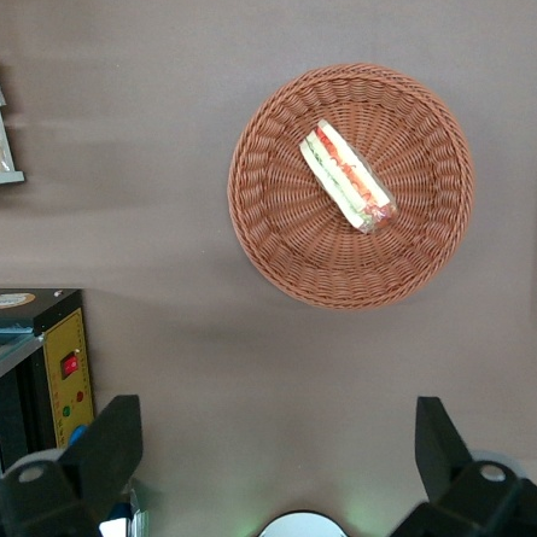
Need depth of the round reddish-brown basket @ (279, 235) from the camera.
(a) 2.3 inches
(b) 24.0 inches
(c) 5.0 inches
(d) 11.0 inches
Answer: b
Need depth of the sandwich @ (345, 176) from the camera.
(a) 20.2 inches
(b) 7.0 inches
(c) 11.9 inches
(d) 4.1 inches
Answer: a
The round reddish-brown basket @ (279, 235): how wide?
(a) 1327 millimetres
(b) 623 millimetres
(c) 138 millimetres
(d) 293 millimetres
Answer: d
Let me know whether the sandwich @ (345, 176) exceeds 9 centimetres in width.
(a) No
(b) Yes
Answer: a
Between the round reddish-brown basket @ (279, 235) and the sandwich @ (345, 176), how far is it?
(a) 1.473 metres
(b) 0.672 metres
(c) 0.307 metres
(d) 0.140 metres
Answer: d
